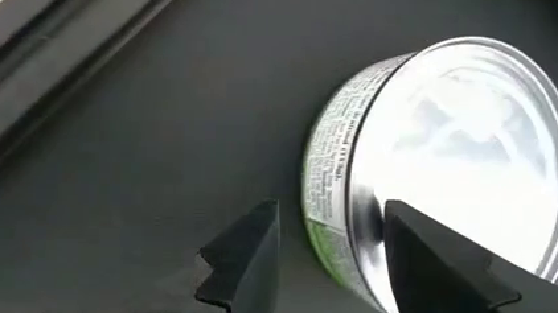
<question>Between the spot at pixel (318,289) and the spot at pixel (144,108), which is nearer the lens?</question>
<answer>The spot at pixel (144,108)</answer>
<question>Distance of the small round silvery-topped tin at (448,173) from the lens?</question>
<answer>About 0.125 m</answer>
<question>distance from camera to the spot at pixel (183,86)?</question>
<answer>About 0.121 m</answer>
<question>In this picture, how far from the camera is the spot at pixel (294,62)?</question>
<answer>About 0.133 m</answer>
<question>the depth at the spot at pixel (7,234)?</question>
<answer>About 0.106 m</answer>
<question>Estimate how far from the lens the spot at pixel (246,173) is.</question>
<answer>About 0.128 m</answer>
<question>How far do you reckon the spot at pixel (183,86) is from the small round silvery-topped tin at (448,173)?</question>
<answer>About 0.081 m</answer>
